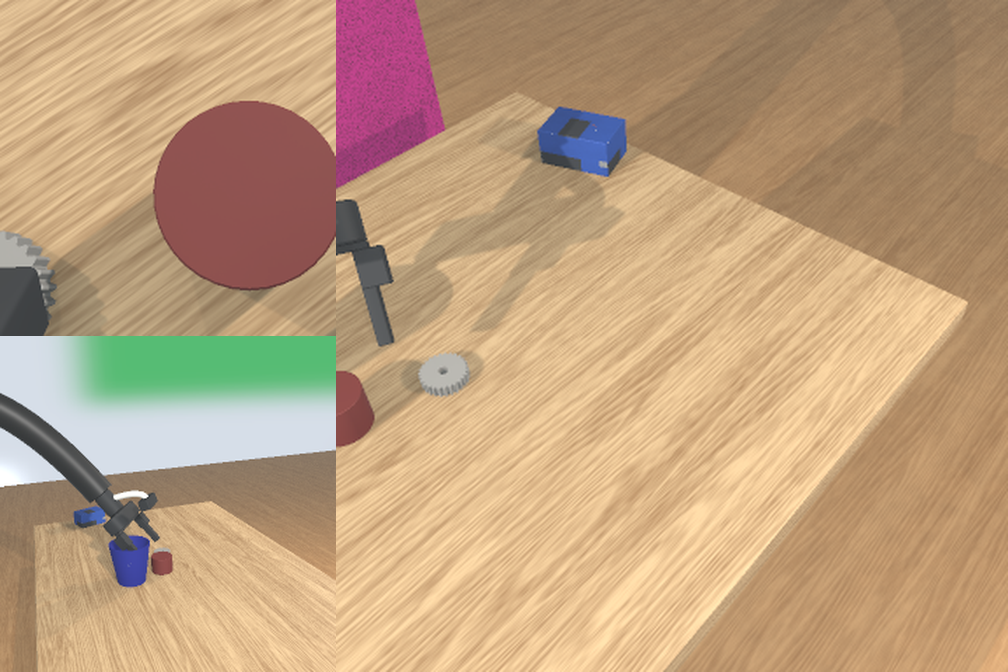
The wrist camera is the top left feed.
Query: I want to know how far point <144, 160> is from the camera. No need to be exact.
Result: Looks like 6 inches.
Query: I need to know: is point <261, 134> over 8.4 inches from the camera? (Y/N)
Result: N.
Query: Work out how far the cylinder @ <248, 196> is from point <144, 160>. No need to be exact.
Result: Roughly 2 inches.
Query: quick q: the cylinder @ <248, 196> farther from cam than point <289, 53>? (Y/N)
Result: N.
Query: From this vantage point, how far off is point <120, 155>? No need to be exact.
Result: It's 7 inches away.
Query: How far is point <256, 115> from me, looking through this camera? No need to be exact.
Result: Approximately 5 inches.
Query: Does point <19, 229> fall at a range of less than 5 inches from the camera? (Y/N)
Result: N.
